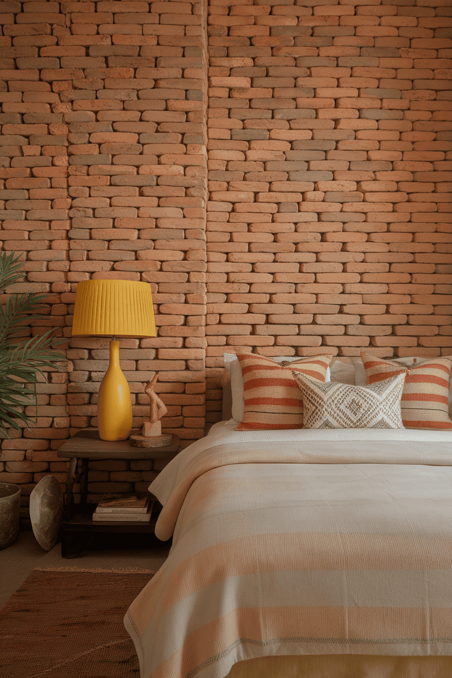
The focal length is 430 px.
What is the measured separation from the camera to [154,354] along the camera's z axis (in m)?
2.84

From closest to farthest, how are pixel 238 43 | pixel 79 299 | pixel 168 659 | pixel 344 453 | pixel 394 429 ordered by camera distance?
1. pixel 168 659
2. pixel 344 453
3. pixel 394 429
4. pixel 79 299
5. pixel 238 43

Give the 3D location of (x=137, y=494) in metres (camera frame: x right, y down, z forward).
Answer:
(-0.53, 0.94, 2.60)

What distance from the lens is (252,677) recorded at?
107 cm

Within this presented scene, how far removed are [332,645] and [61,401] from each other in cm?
228

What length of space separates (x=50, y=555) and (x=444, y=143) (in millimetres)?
3701

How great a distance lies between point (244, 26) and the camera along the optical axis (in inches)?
119

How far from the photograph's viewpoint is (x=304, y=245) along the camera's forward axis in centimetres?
305

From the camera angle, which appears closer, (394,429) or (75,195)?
(394,429)

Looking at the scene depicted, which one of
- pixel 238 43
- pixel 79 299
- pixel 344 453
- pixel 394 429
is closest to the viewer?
pixel 344 453

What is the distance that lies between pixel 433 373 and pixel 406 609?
1.65 metres

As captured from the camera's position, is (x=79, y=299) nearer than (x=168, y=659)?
No

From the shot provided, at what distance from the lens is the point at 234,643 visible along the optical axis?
1.02 meters

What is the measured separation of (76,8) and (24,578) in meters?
3.41

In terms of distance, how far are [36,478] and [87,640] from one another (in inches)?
53.1

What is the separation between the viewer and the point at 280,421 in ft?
7.43

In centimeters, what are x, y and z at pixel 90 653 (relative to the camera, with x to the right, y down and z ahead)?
(-52, 120, 163)

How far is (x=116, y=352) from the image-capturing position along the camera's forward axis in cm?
257

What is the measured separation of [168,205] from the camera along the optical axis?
2.82 m

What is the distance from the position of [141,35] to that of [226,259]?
5.04 ft

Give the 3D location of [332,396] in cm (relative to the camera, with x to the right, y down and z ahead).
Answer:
(53, 29, 216)

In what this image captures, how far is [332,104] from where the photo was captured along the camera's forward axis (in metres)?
3.03

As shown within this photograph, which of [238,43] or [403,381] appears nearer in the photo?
[403,381]
